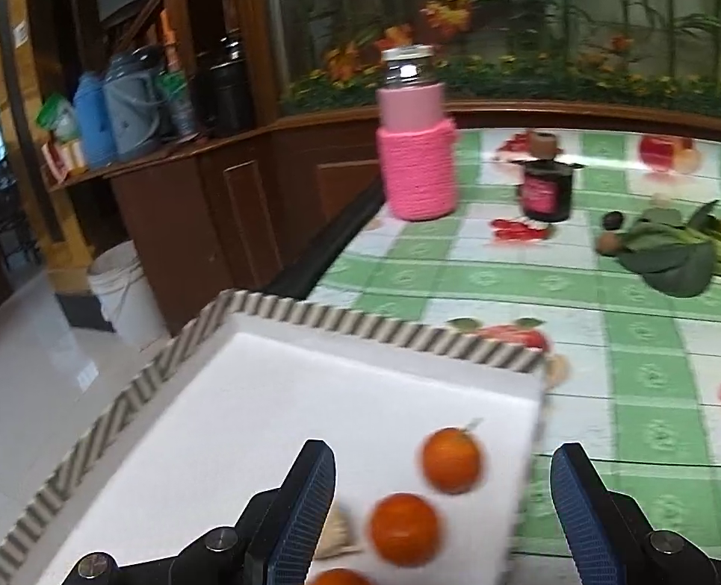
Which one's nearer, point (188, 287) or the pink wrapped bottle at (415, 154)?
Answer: pink wrapped bottle at (415, 154)
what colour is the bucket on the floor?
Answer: the bucket on the floor is white.
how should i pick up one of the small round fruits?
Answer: gently, with a light grip around its sides
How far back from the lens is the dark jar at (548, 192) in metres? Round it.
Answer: 0.44
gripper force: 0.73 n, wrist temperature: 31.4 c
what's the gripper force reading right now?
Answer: 0.73 n
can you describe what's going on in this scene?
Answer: a gripper is held over a shallow box with a striped rim that has some small round fruits in it. the box is by a table with a patterned cloth, where there's a tall bottle, a little jar and some leafy greens. behind that there's wooden furniture with containers on it, and a window or glass panel with plants and flowers.
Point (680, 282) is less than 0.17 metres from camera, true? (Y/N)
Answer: N
